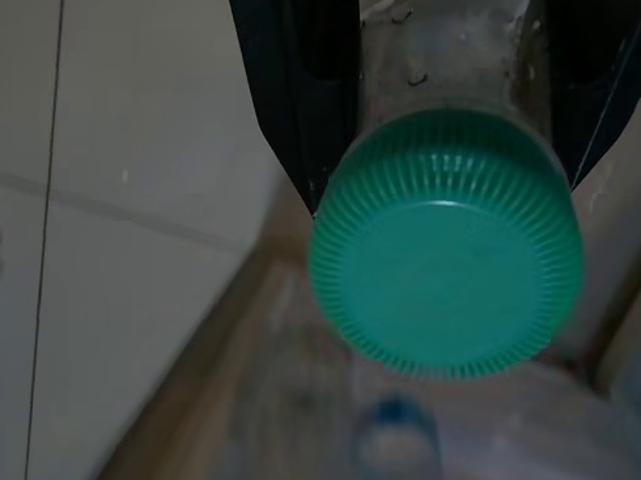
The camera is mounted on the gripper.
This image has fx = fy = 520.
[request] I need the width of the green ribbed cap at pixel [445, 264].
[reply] 3 centimeters
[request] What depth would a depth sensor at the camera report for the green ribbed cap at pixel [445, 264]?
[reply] 6 centimeters
